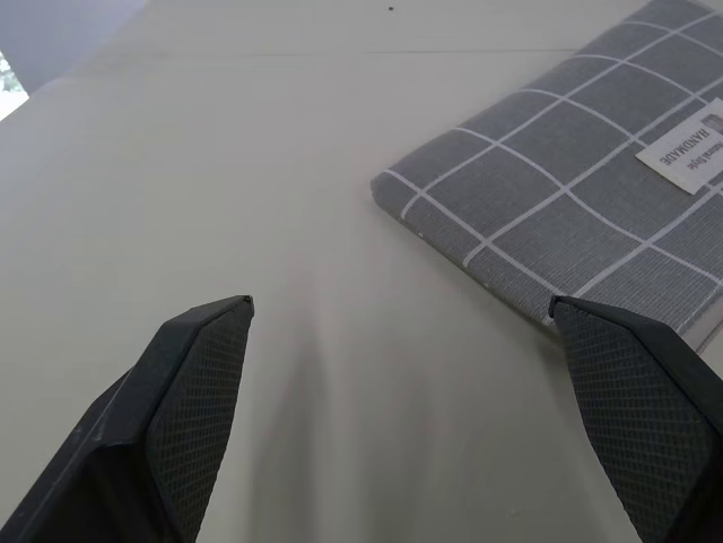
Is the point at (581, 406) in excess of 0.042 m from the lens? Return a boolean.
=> True
